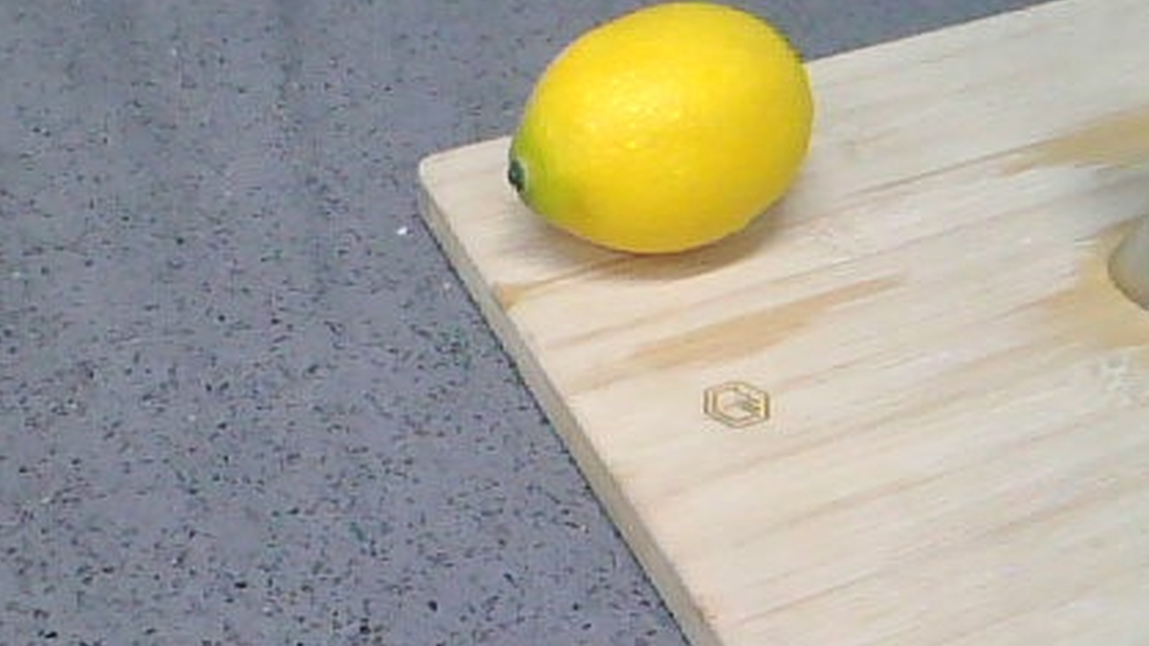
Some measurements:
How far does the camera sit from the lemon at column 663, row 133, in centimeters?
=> 34.1 cm
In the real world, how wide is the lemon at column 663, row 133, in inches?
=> 2.8 in
